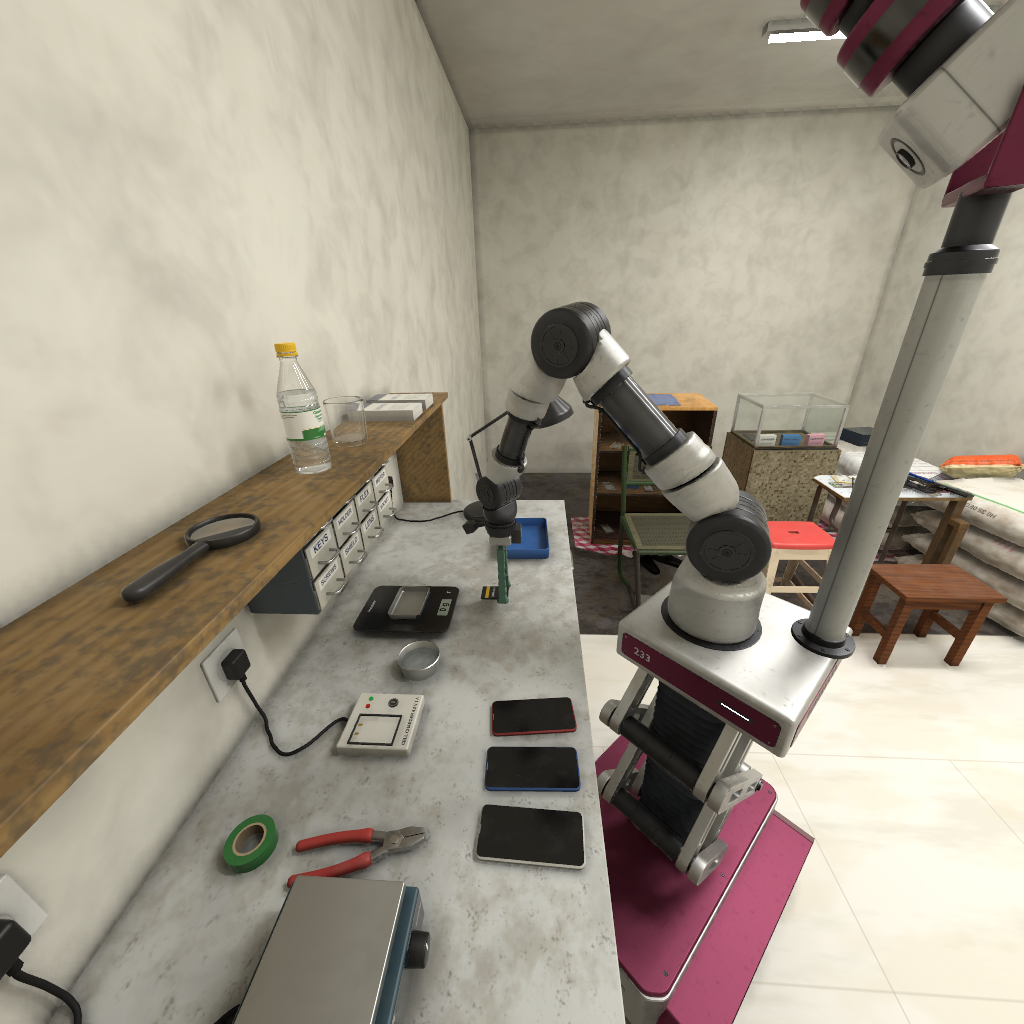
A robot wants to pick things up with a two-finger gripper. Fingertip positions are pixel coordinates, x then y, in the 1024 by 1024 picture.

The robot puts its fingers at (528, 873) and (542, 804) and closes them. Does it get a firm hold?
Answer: Yes

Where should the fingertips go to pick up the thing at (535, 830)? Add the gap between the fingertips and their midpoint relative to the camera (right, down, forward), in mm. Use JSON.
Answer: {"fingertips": [[522, 872], [540, 804]], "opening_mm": 89, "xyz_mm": [28, 446, 594]}

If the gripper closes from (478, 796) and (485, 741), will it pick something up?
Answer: No

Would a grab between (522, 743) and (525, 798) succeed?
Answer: Yes

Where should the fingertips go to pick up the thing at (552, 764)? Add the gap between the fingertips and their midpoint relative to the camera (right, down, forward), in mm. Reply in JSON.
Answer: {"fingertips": [[531, 798], [532, 743]], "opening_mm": 90, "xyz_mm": [31, 405, 679]}

